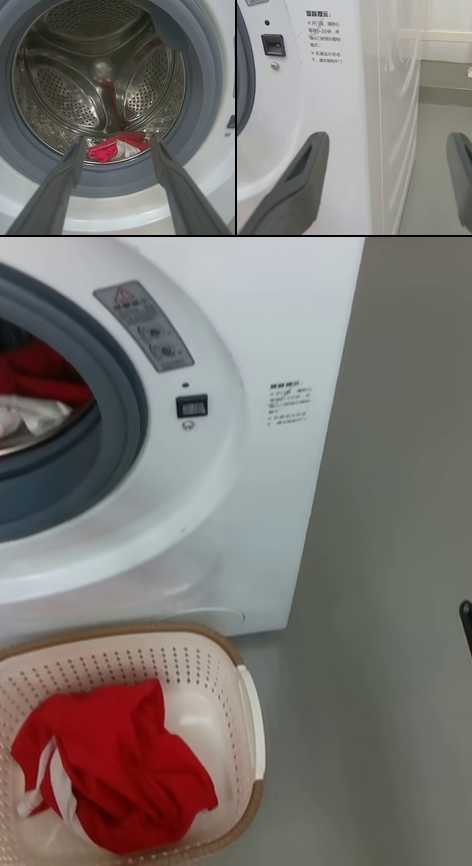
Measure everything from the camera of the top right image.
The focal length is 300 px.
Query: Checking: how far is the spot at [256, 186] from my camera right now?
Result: about 40 cm
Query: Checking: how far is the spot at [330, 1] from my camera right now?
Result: about 23 cm
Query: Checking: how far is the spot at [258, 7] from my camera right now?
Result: about 28 cm
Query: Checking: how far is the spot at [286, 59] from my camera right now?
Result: about 30 cm
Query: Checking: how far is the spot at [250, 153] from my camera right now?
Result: about 39 cm
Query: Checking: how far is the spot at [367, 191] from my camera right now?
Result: about 34 cm
